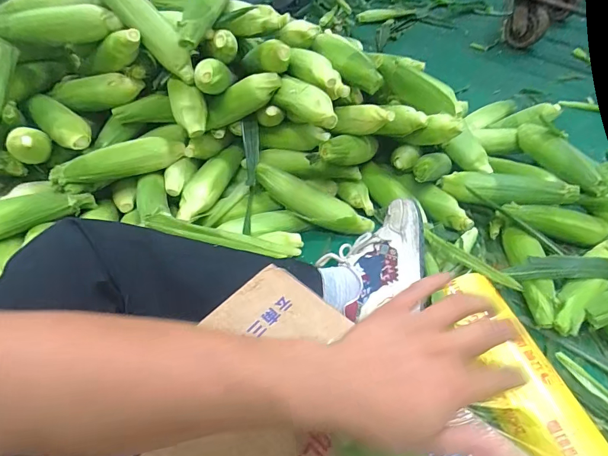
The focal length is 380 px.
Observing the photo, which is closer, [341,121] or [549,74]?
[341,121]

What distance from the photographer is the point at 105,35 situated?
63.6cm

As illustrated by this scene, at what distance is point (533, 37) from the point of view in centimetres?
120.1

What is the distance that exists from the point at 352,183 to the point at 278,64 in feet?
0.864

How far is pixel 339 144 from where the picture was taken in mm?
664

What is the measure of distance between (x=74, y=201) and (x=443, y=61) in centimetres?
110.6

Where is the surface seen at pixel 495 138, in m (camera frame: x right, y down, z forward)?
(0.436, -0.203, 0.871)

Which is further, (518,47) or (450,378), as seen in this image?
(518,47)

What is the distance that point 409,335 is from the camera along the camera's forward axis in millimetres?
284

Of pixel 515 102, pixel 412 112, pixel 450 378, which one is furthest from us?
pixel 515 102

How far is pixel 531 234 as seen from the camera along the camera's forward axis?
0.682 meters

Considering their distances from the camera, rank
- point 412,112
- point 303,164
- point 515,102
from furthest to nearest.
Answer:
1. point 515,102
2. point 303,164
3. point 412,112

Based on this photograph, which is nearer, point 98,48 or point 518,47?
point 98,48

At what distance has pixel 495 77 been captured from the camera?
115.7 centimetres

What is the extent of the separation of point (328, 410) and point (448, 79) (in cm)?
109.8

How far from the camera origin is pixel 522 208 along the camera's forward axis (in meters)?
0.700

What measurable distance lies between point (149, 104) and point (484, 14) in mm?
1279

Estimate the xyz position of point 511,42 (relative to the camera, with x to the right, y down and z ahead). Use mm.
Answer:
(686, -611, 1265)

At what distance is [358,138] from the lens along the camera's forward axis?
0.726m

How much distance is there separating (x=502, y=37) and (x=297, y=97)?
1.050m

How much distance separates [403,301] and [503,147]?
70.3 centimetres

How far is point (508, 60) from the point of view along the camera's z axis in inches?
48.28

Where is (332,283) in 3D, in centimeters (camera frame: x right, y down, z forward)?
(4.4, 8.6, 59.2)
